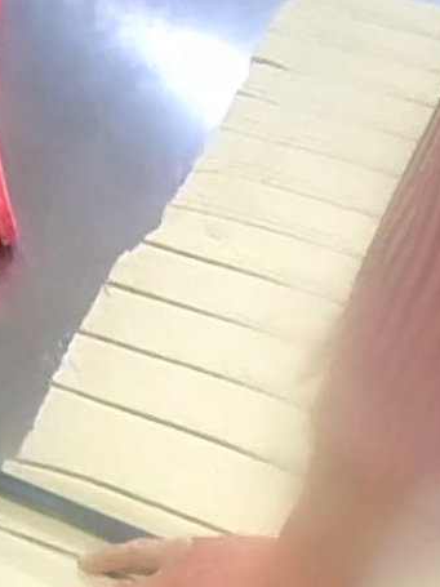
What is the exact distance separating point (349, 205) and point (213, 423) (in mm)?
215

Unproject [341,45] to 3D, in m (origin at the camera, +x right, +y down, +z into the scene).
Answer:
(0.112, -0.224, 0.703)

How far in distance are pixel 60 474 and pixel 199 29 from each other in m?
0.665

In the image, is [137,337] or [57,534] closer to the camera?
[57,534]

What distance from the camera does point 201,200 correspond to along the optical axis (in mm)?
603

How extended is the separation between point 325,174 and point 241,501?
11.29 inches

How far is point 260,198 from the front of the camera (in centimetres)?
60.3

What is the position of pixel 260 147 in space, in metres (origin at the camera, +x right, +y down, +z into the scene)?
(0.034, -0.120, 0.638)

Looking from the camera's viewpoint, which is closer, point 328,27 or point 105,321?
point 105,321

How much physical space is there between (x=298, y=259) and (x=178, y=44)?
521mm

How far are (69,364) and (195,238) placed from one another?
14.2cm

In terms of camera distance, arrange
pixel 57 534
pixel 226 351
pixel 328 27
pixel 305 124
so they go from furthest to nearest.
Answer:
pixel 328 27 > pixel 305 124 > pixel 226 351 > pixel 57 534

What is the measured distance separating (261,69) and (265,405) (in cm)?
33.3

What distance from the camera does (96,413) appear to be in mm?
495

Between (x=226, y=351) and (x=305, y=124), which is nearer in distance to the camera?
(x=226, y=351)

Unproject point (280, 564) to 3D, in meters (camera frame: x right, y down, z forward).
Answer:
(0.031, 0.140, 0.372)

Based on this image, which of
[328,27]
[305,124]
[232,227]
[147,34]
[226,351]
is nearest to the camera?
[226,351]

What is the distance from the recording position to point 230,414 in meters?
0.490

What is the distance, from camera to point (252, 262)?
565 mm

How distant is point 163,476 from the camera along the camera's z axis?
1.542ft

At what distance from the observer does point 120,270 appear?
0.562 meters

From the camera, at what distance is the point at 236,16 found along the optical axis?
0.950 m

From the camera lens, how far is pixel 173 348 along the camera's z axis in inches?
20.42
